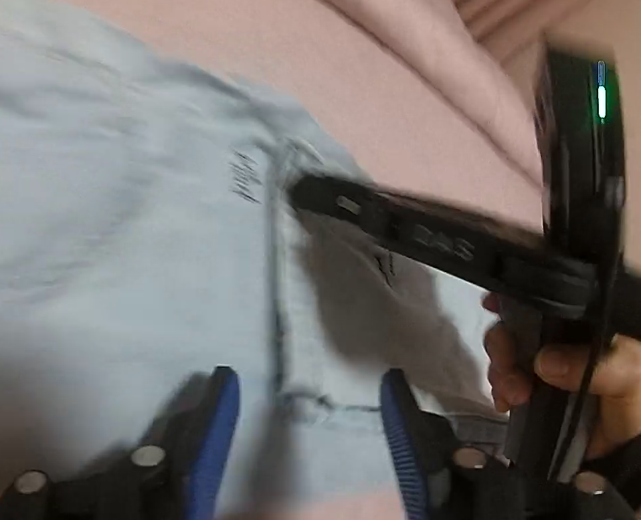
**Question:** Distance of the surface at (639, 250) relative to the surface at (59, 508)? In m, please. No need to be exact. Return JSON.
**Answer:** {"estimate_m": 1.35}

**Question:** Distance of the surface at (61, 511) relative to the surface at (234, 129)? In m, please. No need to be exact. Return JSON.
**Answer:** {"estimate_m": 0.18}

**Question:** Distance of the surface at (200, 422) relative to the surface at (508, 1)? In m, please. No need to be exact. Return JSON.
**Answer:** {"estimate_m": 1.55}

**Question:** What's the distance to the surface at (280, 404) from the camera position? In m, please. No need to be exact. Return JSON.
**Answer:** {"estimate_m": 0.15}

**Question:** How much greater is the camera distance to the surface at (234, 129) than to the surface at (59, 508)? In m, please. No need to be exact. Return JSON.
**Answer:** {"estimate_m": 0.14}

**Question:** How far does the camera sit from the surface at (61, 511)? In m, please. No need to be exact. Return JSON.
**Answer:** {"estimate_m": 0.06}

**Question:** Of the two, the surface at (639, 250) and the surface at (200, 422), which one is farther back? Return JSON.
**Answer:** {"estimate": "surface at (639, 250)"}

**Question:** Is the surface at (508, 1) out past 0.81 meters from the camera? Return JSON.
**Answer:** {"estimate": true}

